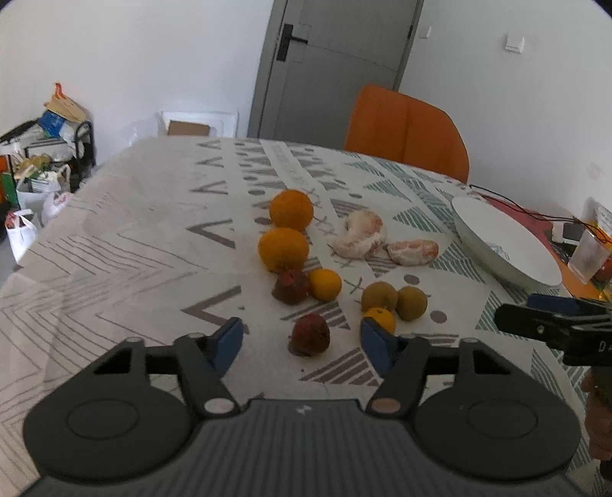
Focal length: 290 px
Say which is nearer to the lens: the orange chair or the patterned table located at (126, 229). patterned table
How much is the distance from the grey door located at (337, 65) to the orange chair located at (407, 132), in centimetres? 96.5
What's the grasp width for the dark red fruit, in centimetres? 2.4
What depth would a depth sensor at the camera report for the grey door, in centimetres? 142.5
